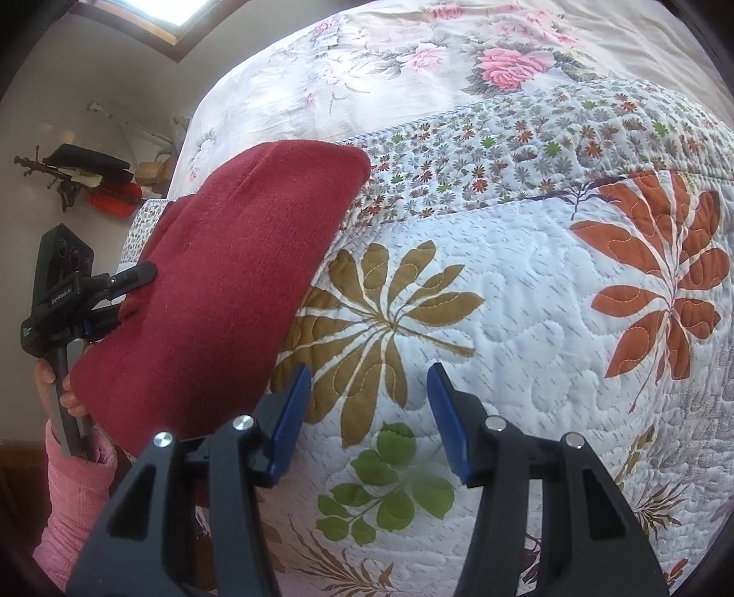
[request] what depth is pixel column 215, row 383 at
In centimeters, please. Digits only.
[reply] 14.7
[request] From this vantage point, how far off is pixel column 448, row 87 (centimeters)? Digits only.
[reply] 37.5
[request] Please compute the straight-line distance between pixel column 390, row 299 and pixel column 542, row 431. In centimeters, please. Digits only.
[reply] 10.7
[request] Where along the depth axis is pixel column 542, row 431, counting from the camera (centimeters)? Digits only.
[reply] 10.2
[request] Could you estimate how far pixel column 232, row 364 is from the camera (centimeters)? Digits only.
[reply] 15.1
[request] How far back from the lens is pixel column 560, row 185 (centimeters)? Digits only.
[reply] 15.1
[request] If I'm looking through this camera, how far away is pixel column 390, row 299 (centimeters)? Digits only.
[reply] 15.7
